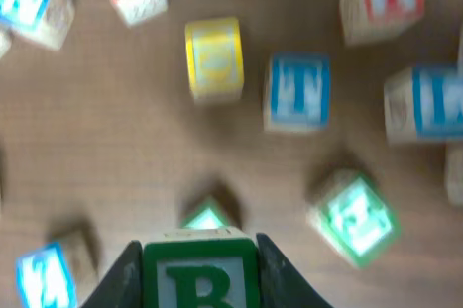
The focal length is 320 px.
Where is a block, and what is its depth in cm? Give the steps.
Location: (430, 107)
Endpoints: (430, 68), (432, 141)
Size in the image = √((432 − 430)² + (141 − 68)²) = 73 px
Actual size ≈ 3.8 cm
Distance = focal length × actual size ÷ size in the image = 320 × 3.8 ÷ 73 = 16.7 cm
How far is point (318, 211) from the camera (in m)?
0.172
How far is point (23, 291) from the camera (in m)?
0.177
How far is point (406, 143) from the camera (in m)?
0.190
